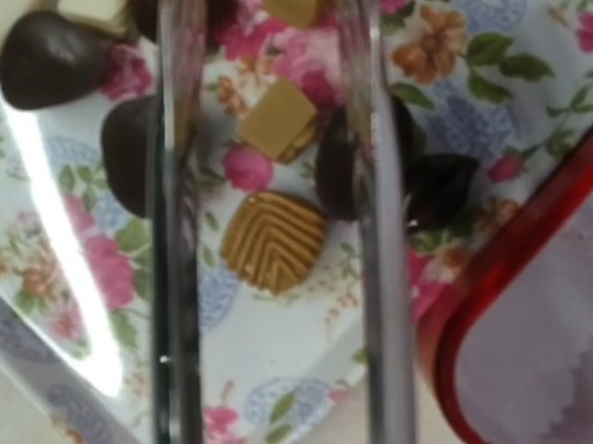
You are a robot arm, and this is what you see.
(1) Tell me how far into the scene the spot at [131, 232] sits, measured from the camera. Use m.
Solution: 0.209 m
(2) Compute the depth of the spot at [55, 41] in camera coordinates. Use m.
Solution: 0.191 m
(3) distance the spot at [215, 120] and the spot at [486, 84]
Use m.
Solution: 0.082 m
